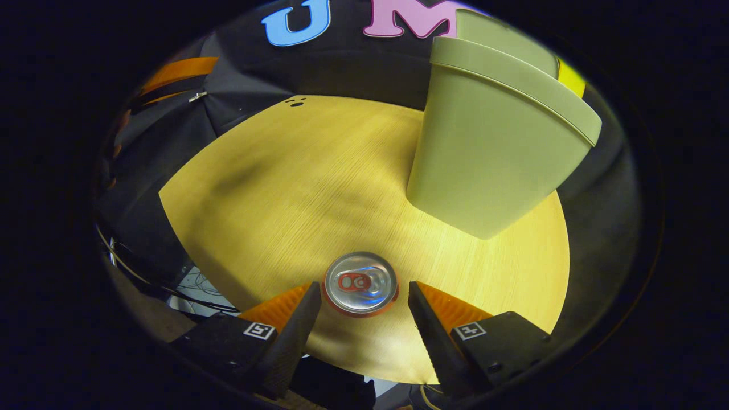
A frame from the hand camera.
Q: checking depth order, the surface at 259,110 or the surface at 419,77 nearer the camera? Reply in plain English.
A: The surface at 419,77 is closer to the camera.
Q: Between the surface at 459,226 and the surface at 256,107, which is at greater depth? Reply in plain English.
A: The surface at 256,107 is further away.
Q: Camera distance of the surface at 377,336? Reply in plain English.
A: Looks like 6.5 inches.
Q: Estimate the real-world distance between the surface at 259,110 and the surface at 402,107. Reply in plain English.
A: It comes to 25.8 inches.
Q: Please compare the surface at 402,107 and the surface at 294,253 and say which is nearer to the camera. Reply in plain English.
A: Pretty sure it's the surface at 294,253.
